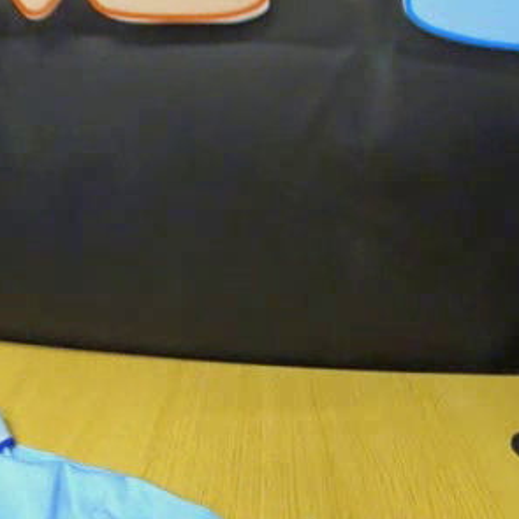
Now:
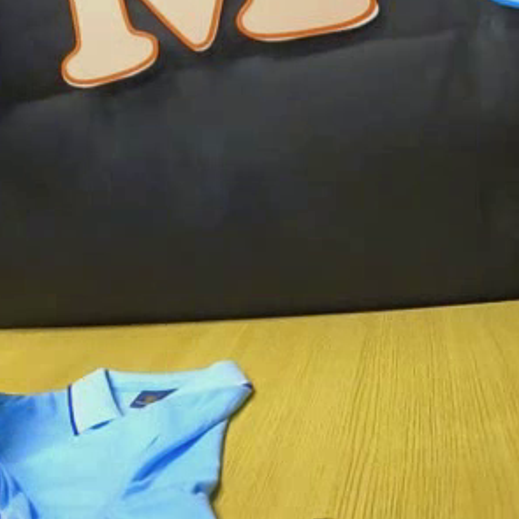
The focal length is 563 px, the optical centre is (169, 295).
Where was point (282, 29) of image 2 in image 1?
[141, 8]
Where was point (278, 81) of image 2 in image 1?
[123, 72]
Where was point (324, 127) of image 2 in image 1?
[161, 135]
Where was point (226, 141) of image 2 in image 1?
[37, 134]
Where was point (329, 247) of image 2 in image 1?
[138, 278]
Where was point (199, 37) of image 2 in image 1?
[37, 3]
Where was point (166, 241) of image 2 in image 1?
out of view
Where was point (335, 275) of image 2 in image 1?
[139, 310]
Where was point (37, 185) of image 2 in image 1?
out of view
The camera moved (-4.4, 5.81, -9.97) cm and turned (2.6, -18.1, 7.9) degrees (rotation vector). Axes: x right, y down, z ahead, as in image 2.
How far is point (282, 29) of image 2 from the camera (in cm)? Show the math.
In image 1: (141, 8)
Lens distortion: too large to triangulate
Depth by eye ≈ 52.3 cm
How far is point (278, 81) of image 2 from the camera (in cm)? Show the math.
In image 1: (123, 72)
Lens distortion: too large to triangulate
Depth by eye ≈ 54.5 cm
